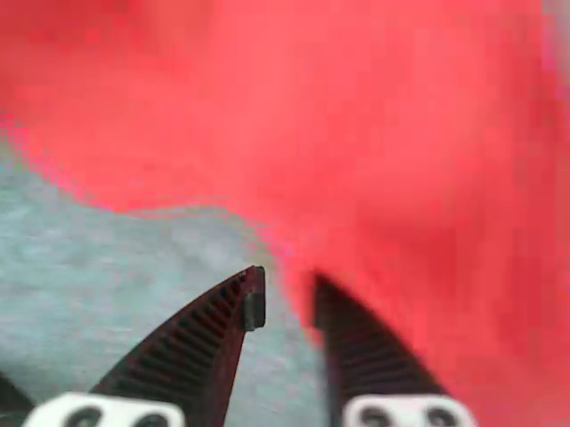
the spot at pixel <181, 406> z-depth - 77mm
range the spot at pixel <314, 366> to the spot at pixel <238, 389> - 44mm
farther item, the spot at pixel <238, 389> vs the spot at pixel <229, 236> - the spot at pixel <238, 389>
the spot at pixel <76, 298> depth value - 198mm
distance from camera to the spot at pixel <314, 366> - 216mm
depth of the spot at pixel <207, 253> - 189mm
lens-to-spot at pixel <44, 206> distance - 180mm
